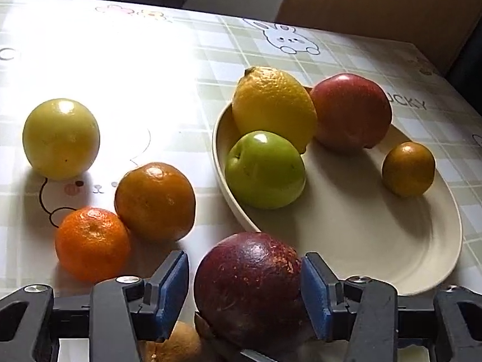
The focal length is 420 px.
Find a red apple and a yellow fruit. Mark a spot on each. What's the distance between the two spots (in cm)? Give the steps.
Red apple: at (351, 106), depth ~ 29.7 cm
Yellow fruit: at (271, 101), depth ~ 26.2 cm
Offset in the image plane ~ 6.2 cm
Depth offset = 29.7 - 26.2 = 3.5 cm
Distance = sqrt(offset in the image plane**2 + depth offset**2) = sqrt(6.2**2 + 3.5**2) = 7.1 cm
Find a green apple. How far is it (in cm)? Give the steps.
Position in the image: (265, 169)
Opposite edges: (224, 170), (304, 170)
Apparent size = 304 - 224 = 80 px
Real size ~ 4.7 cm
Depth = focal length * real size / apparent size = 420 * 4.7 / 80 = 24.7 cm
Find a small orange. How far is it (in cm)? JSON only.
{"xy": [90, 237], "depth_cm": 17.9}
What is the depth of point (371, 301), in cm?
9.2
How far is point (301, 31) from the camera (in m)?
0.51
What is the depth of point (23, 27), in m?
0.33
